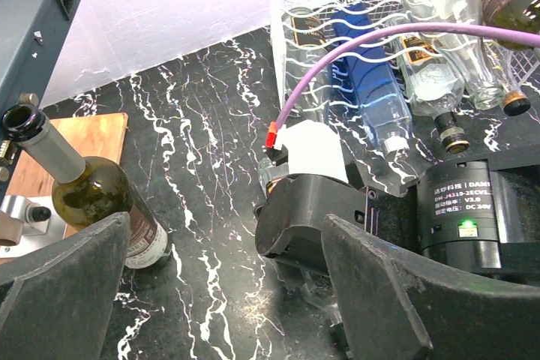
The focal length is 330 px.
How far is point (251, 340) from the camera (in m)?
0.40
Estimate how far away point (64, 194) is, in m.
0.28
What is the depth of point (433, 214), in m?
0.18
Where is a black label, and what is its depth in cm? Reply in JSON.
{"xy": [461, 195], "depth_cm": 16.7}
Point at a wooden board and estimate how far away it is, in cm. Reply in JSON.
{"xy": [93, 133], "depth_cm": 58.1}
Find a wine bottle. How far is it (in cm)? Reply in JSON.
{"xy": [523, 15], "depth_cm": 39.6}
